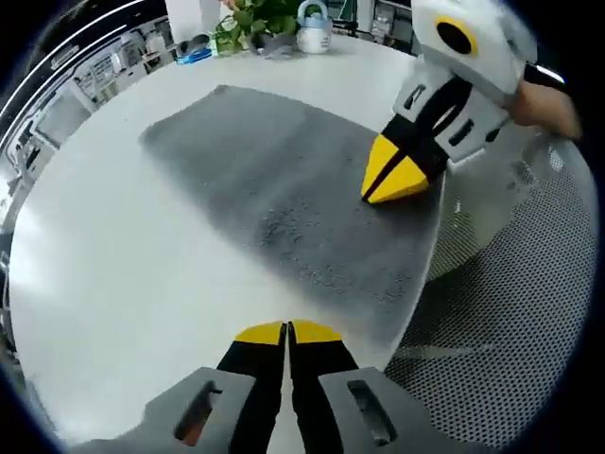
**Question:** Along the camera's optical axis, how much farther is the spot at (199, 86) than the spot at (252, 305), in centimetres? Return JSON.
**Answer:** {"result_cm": 19.0}

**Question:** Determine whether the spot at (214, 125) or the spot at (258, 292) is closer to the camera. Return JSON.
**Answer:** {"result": "spot at (258, 292)"}

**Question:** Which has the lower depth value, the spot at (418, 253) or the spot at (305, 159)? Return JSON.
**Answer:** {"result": "spot at (418, 253)"}

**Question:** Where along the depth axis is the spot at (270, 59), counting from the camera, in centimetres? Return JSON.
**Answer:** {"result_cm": 41.0}

